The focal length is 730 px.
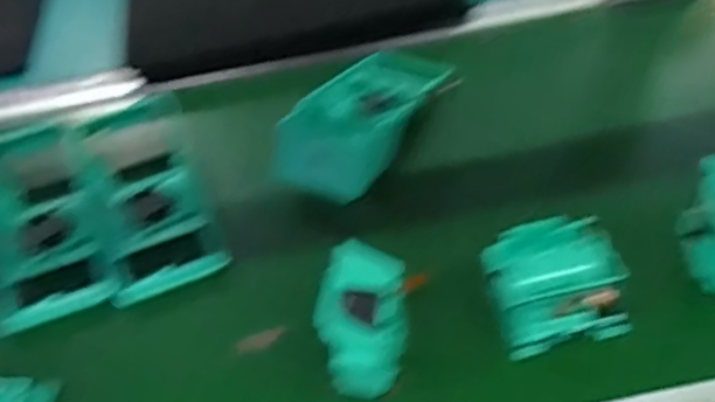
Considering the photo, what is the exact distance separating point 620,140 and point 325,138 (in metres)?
0.249

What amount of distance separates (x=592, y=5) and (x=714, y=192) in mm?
323

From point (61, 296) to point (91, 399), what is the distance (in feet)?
0.258

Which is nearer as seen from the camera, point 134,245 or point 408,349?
point 408,349

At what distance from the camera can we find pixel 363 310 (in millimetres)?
438

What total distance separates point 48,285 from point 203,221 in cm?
12.4

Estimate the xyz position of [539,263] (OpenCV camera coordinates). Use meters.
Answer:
(0.122, 0.042, 0.491)

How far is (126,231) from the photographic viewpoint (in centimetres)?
57.2

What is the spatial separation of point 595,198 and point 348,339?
25.3cm

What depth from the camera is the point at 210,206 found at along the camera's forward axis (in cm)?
58.9

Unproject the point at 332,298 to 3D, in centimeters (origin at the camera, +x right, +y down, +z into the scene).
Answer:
(-1.5, 6.0, 44.6)

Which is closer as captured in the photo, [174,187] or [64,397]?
[64,397]

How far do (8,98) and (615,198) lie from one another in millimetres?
582

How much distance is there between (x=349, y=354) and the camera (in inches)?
17.06

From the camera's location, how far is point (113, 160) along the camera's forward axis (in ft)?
2.075

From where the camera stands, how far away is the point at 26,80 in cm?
76.3

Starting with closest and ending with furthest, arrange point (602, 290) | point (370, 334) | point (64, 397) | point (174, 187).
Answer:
1. point (370, 334)
2. point (602, 290)
3. point (64, 397)
4. point (174, 187)

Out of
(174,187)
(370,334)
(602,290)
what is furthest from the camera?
(174,187)

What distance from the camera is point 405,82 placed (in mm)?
672

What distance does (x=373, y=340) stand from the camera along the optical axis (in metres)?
0.432

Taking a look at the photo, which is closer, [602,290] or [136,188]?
[602,290]

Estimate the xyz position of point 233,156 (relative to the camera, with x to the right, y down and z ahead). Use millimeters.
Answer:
(-110, -40, 643)

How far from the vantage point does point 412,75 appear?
681 millimetres
